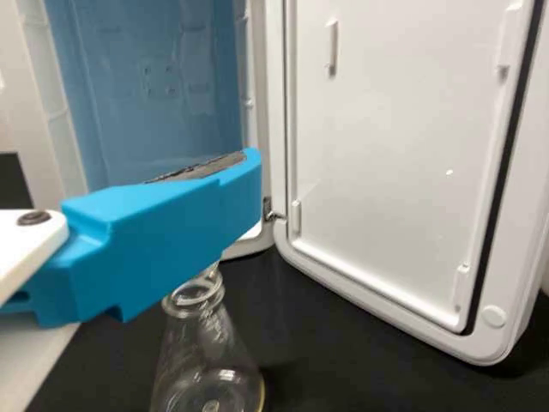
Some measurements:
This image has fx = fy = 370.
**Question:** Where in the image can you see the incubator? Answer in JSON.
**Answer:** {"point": [146, 86]}

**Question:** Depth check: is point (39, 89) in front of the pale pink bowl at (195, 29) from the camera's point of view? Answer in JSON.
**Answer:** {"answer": null}

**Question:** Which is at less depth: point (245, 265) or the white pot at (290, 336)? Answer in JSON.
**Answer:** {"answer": null}

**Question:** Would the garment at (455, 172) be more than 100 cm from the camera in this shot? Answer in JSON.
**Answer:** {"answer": null}

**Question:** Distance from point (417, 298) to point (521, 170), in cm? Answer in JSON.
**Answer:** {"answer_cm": 13.7}

